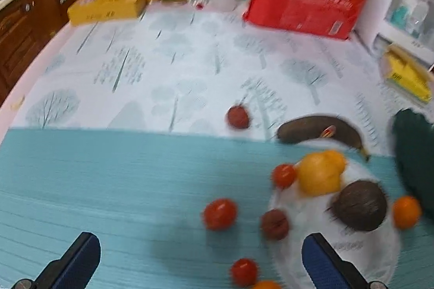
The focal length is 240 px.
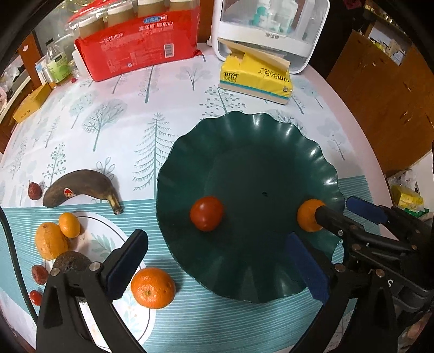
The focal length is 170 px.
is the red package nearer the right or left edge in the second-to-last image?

Right

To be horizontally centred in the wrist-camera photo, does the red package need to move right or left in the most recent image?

Right

